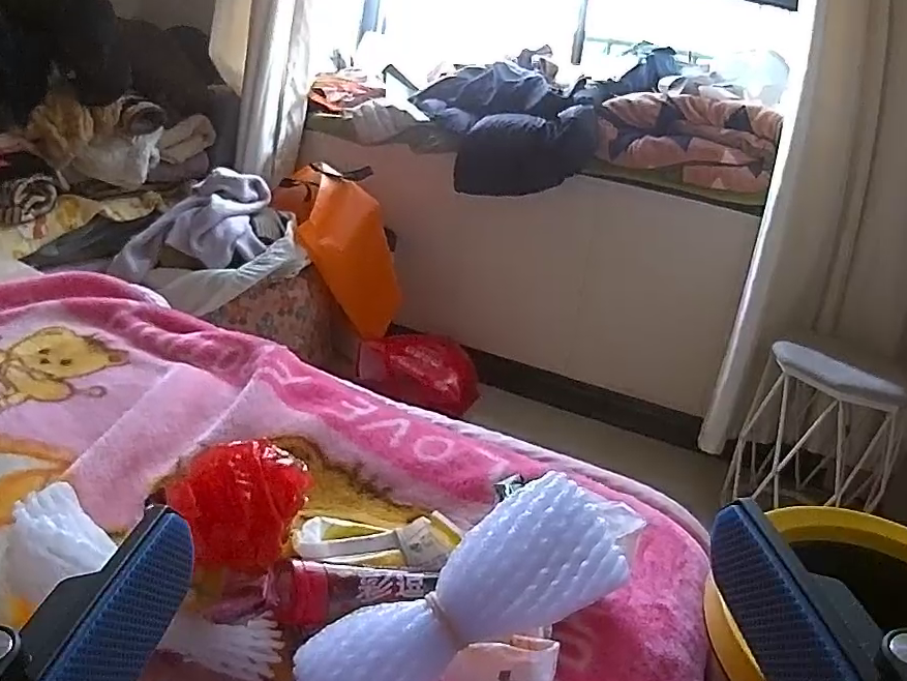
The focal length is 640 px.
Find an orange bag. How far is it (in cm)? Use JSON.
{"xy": [337, 227], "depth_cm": 158.0}
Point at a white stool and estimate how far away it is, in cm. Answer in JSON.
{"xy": [814, 367], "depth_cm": 106.0}
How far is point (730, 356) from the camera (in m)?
1.281
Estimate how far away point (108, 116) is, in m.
1.486
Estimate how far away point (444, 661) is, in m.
0.238
